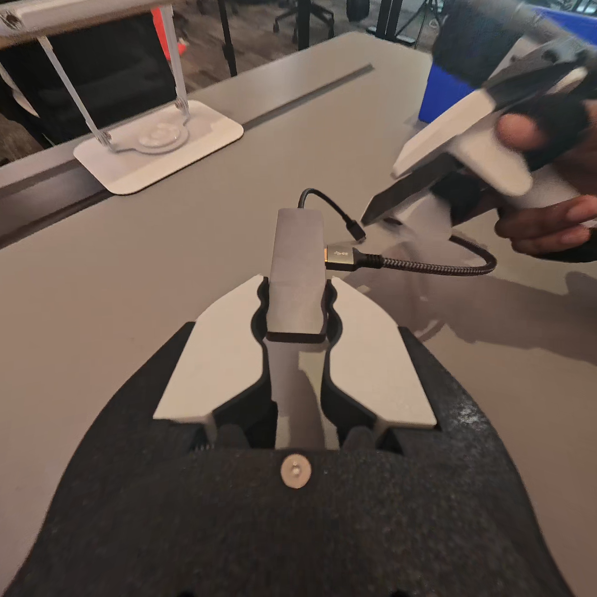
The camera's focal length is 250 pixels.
**Is distance camera to the grey USB hub at (298, 258) smaller than 20 centimeters?
A. Yes B. No**
A

**Determine whether point (173, 205) or the grey worktop at (129, 274) is closer to the camera.
A. the grey worktop at (129, 274) B. point (173, 205)**
A

**How far does the gold-coloured USB connector at (339, 256) lie from the point of view of this shot?
A. 16 centimeters B. 7 centimeters**
A

**Depth reading at point (514, 138)?
A. 25 centimeters B. 13 centimeters C. 50 centimeters D. 97 centimeters**
B

